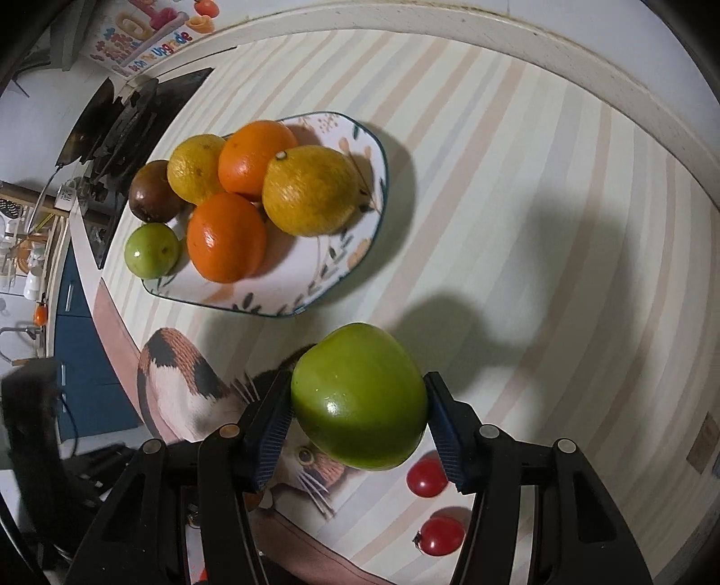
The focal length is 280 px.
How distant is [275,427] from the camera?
0.277ft

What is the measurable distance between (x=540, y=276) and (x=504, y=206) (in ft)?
0.166

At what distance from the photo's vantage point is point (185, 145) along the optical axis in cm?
16.6

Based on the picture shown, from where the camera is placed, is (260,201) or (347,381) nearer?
(347,381)

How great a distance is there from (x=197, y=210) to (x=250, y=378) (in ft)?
0.429

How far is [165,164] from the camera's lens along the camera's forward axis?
0.617ft

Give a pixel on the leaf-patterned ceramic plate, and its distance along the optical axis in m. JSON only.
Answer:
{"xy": [360, 252], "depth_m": 0.154}

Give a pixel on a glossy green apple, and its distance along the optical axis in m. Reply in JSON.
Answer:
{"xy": [360, 396], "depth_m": 0.086}

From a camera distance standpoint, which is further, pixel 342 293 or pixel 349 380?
pixel 342 293

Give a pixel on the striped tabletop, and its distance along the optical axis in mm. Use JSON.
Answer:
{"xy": [539, 225], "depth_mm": 147}

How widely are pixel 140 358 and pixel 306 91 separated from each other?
356mm

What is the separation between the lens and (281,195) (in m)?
0.137

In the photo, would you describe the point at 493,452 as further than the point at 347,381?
No

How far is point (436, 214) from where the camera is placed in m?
0.169

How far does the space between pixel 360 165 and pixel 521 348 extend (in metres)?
0.156

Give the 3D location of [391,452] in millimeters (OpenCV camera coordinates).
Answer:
(12, 51, 88)

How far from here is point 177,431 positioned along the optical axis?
0.748ft

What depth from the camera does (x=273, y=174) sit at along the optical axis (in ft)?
0.441

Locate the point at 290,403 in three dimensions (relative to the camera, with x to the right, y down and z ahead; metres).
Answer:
(-0.027, 0.039, 0.103)

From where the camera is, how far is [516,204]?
15.3 cm
